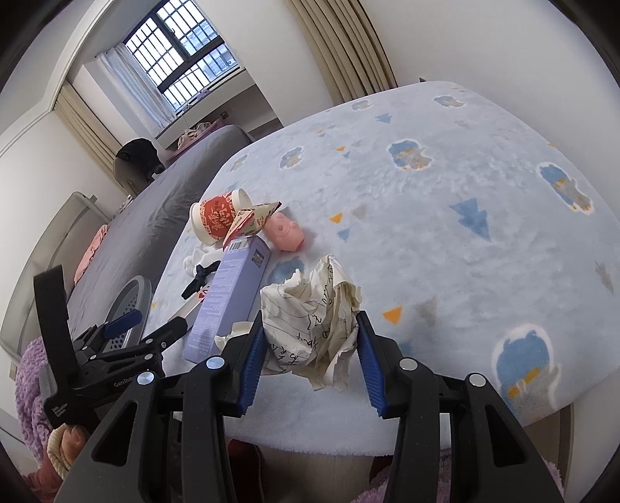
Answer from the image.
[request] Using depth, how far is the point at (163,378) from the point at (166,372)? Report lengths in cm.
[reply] 24 cm.
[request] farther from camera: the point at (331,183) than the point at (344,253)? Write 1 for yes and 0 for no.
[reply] 1
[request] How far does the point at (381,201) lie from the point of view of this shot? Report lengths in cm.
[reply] 25 cm.
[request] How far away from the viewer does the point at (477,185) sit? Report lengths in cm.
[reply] 20 cm.
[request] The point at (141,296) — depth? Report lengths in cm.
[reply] 35 cm.
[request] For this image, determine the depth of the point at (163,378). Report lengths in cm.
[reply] 7 cm.
